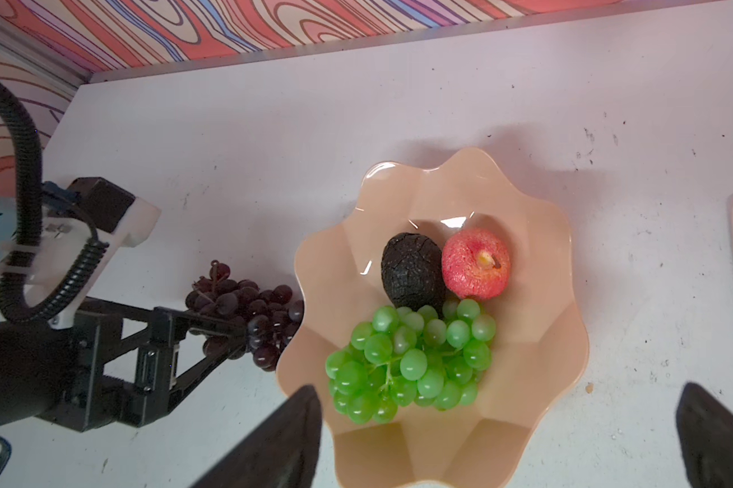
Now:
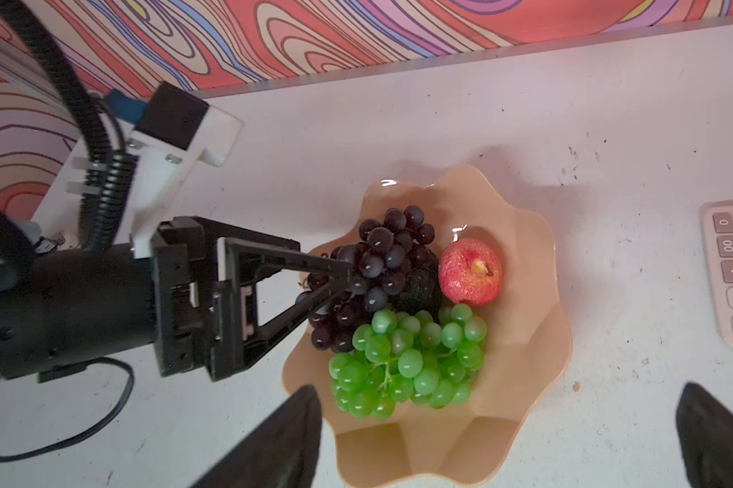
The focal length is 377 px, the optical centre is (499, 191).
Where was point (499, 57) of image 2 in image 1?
[509, 28]
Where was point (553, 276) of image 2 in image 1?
[569, 272]
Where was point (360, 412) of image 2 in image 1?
[359, 417]
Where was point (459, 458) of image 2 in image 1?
[465, 463]
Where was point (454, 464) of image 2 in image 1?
[459, 470]
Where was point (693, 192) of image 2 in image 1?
[720, 181]
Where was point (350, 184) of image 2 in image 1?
[349, 165]
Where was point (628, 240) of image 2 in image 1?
[648, 232]
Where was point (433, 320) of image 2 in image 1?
[437, 316]
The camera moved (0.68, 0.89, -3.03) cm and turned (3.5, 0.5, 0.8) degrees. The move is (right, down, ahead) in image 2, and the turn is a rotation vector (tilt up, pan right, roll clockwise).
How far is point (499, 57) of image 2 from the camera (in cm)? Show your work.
Match in image 1: (509, 28)
Lens distortion: small, but non-square pixels can throw off triangulation
Depth by eye: about 54.0 cm
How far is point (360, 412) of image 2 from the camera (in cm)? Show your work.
Match in image 1: (359, 417)
Lens distortion: small, but non-square pixels can throw off triangulation
Depth by eye: about 29.1 cm
